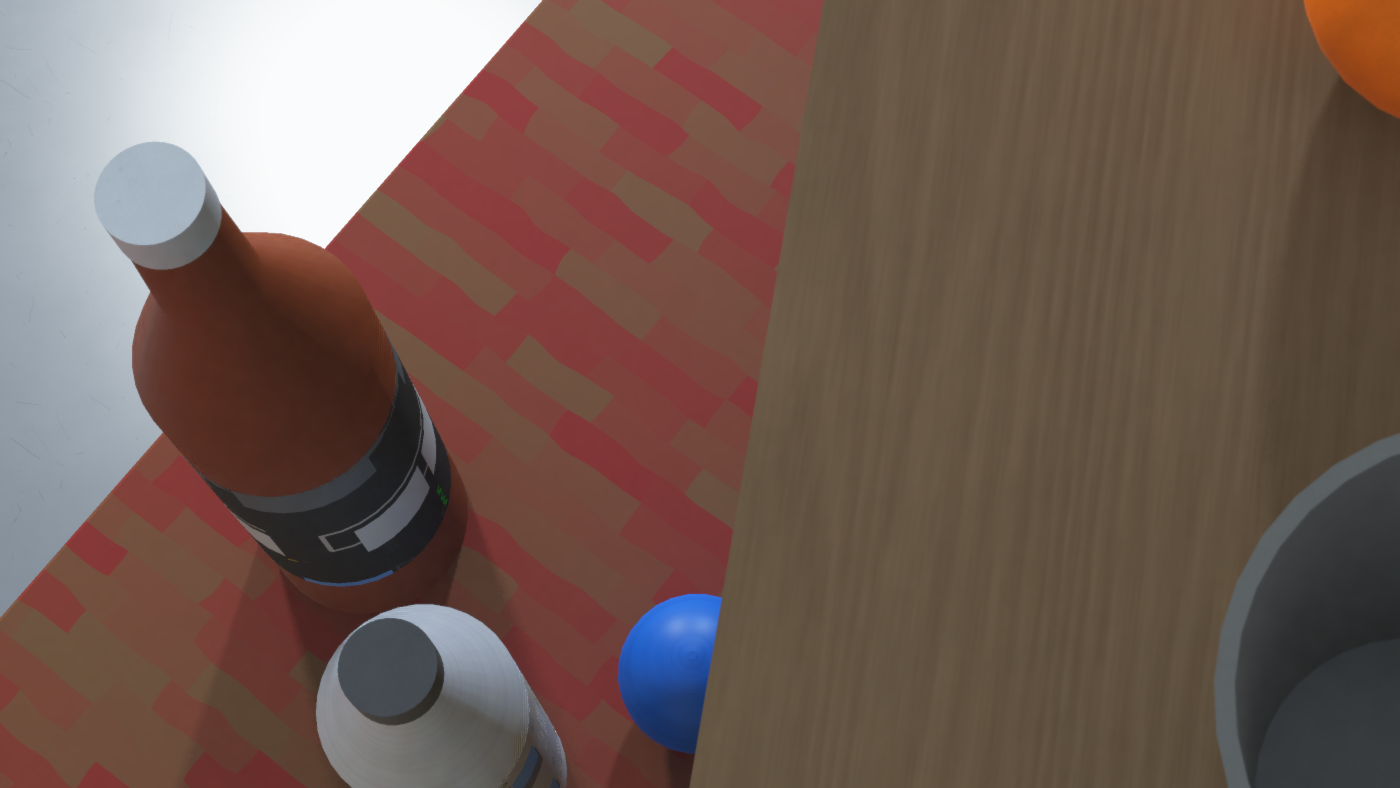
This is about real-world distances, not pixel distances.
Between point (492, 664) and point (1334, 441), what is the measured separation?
0.376 meters

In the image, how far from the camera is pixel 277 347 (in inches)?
28.31

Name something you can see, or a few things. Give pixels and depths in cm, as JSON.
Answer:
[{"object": "bottle", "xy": [433, 707], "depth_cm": 74.7}]

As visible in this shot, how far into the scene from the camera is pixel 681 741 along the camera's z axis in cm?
85.9

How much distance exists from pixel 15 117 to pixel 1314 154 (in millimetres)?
1368

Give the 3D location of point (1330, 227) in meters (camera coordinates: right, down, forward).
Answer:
(0.120, -0.032, 0.468)

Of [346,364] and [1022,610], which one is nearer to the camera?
[1022,610]

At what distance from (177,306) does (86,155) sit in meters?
1.044

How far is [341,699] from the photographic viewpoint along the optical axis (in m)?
0.762

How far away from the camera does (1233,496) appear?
1.483 feet

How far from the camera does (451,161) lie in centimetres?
98.1

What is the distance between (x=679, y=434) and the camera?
0.937 meters

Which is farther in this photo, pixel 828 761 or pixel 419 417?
pixel 419 417

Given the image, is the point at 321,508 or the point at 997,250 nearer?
the point at 997,250

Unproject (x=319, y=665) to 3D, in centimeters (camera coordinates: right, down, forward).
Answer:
(-14.2, 10.1, 91.6)

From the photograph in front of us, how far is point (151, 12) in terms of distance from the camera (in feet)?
5.640

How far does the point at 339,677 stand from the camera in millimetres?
732

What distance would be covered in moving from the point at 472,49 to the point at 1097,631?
1.299 meters
